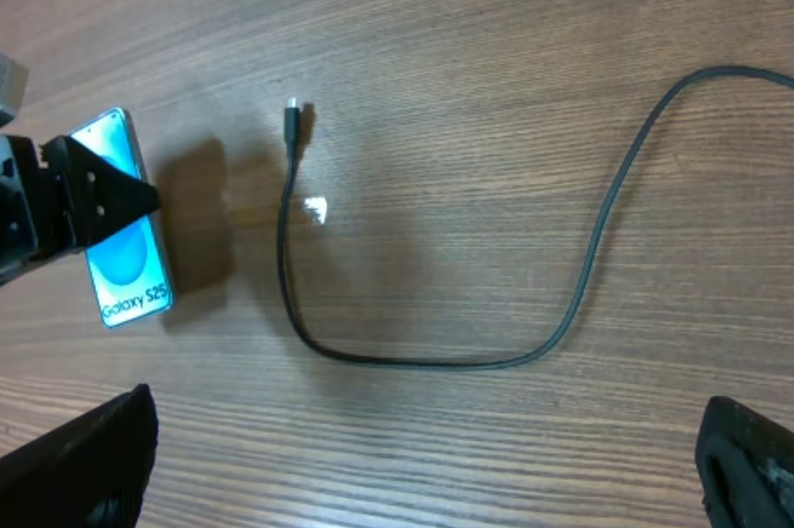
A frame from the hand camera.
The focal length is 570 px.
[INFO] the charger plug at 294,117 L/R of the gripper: left
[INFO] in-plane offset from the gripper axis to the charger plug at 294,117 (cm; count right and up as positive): (-9, -3)
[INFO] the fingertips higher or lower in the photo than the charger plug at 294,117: lower
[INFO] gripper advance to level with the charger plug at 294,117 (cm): 30
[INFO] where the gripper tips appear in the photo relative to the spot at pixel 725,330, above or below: below
